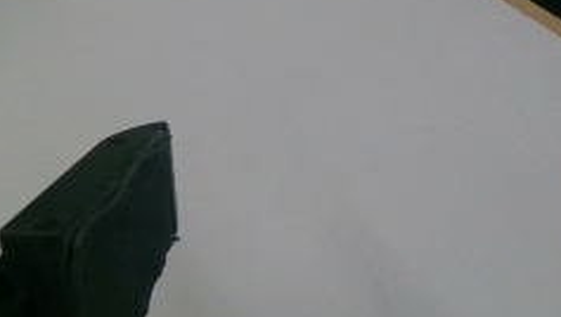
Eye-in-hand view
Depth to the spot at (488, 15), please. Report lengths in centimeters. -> 38.8 centimeters
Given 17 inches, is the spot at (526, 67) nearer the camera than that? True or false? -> True
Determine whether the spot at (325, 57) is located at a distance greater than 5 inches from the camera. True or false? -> True
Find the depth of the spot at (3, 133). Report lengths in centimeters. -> 20.3 centimeters
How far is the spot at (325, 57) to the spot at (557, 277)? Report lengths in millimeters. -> 162 millimeters
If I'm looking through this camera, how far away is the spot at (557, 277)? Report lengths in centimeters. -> 21.0 centimeters
